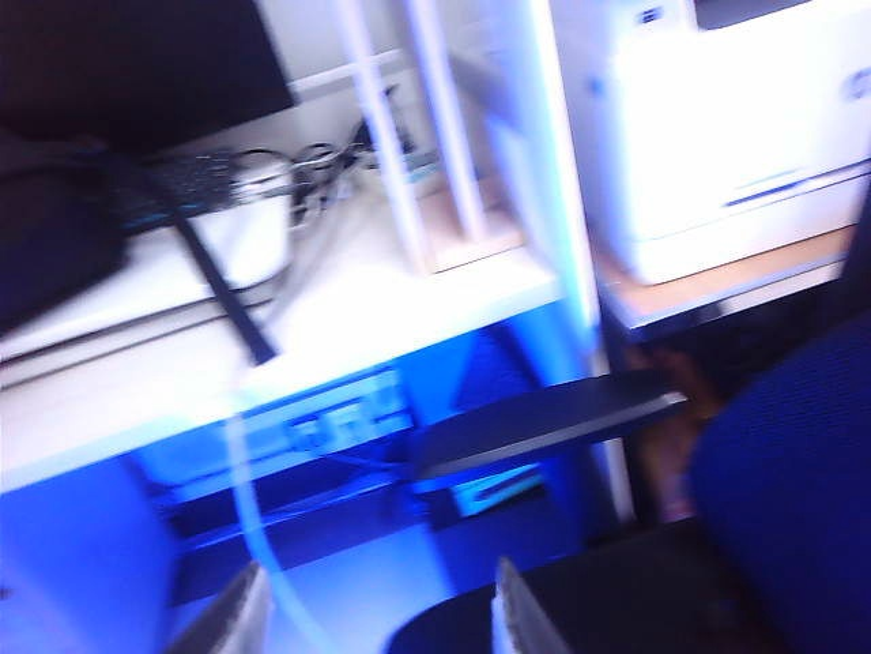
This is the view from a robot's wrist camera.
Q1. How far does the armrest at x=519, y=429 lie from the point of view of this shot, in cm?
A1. From the lens, the armrest at x=519, y=429 is about 57.9cm away.

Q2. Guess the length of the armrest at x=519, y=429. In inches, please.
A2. The maximum extent of the armrest at x=519, y=429 is roughly 10.0in.

